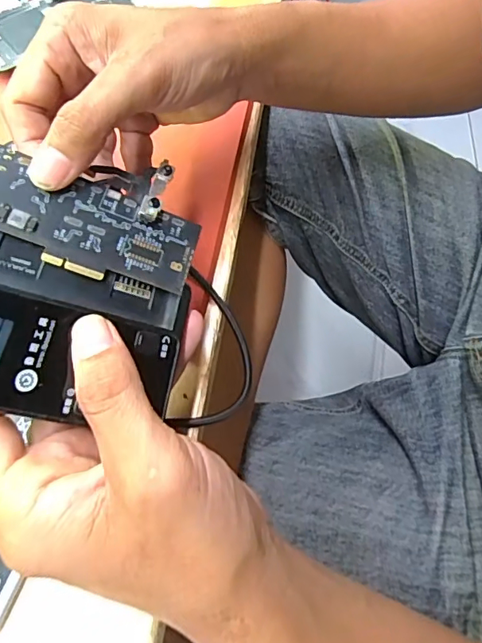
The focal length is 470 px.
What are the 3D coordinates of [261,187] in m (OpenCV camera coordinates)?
(0.017, -0.115, 0.383)

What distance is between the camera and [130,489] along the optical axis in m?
0.166

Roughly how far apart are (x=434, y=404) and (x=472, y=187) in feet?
0.627

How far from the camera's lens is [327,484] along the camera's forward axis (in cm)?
41.8

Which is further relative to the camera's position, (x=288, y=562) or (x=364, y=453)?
(x=364, y=453)

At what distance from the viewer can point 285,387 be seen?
98.4 centimetres

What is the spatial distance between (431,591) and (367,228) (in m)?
0.251

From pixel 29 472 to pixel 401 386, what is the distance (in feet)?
1.115

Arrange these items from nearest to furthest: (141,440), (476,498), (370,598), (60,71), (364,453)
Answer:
(141,440)
(60,71)
(370,598)
(476,498)
(364,453)

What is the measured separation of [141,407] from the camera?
0.174 metres

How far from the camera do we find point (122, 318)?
0.203 metres

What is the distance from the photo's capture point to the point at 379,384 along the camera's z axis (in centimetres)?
46.9

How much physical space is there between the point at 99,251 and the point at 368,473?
0.993 feet

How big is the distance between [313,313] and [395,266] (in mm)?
583

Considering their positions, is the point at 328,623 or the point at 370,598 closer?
the point at 328,623

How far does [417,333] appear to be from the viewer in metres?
0.443

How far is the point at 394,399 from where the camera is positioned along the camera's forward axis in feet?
1.477

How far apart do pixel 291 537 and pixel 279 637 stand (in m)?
0.226

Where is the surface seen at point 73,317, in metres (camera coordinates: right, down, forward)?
(-0.066, -0.005, 0.194)

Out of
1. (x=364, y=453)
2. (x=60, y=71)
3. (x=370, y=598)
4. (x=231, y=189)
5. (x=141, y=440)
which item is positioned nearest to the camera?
(x=141, y=440)

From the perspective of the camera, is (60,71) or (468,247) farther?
(468,247)

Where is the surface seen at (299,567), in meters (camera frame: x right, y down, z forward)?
(0.022, 0.084, 0.210)

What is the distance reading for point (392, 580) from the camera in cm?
38.6
